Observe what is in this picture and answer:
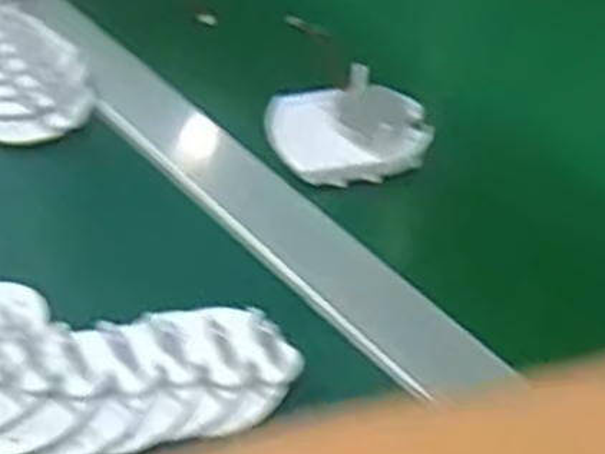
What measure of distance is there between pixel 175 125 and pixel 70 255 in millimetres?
96

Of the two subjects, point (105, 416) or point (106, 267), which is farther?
point (106, 267)

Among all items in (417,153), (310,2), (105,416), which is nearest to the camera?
(105,416)

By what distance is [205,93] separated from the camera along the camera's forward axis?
87.8cm

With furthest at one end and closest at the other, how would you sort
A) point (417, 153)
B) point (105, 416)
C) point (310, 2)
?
1. point (310, 2)
2. point (417, 153)
3. point (105, 416)

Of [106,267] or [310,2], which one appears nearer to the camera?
[106,267]

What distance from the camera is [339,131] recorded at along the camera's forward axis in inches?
21.30

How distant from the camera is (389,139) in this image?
54.3 centimetres

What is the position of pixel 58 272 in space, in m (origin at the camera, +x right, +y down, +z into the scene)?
(-0.130, 0.024, 0.564)

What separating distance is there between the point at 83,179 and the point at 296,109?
12.0 centimetres

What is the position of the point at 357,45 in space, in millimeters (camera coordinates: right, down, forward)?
(49, -161, 940)

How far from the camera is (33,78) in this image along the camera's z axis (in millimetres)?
565

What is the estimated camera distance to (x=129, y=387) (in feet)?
1.419

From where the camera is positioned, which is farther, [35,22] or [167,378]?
[35,22]

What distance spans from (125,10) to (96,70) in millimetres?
222

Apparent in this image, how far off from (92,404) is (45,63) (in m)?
0.216

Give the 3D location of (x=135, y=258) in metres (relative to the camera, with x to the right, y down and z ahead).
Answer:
(-0.089, 0.017, 0.568)

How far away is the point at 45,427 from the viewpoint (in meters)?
0.432

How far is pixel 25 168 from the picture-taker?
55.9 cm

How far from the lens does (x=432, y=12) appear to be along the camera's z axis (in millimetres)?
951

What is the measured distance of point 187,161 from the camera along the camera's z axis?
58.2 cm

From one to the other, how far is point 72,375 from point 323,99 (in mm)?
203
